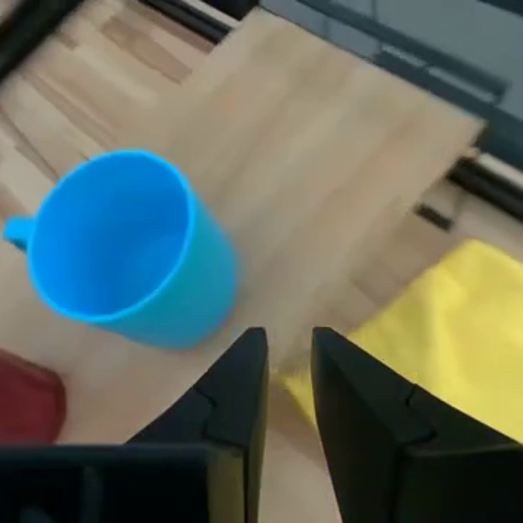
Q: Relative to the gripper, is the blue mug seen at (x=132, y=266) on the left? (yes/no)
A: Yes.
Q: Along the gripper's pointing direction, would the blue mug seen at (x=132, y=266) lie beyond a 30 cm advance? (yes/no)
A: No.
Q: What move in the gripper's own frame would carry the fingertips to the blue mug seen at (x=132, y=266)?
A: 8.9 cm left, 5.4 cm down, 19.6 cm forward.
